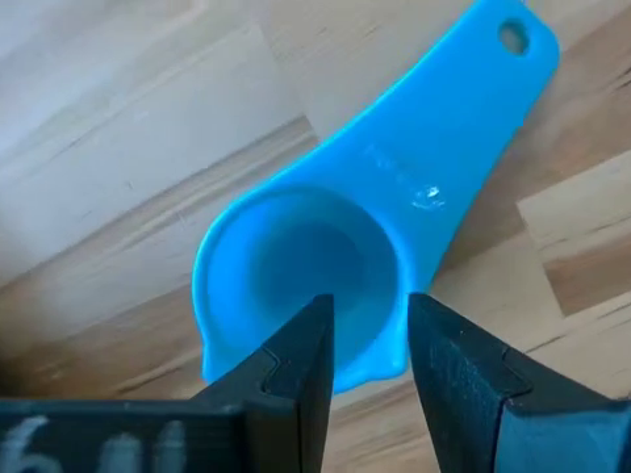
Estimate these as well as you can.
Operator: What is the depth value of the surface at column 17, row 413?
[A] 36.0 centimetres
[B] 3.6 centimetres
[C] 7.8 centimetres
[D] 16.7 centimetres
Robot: B
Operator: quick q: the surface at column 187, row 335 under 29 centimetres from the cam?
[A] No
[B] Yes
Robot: B
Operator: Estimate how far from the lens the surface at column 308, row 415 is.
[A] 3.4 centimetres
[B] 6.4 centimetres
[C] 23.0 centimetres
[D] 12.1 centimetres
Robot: B
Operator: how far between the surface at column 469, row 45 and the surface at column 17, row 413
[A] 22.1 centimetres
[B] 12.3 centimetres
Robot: B
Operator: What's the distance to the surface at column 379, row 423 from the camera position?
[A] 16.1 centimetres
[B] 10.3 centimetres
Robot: A
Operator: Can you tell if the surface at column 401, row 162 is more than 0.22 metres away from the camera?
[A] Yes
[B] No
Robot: B
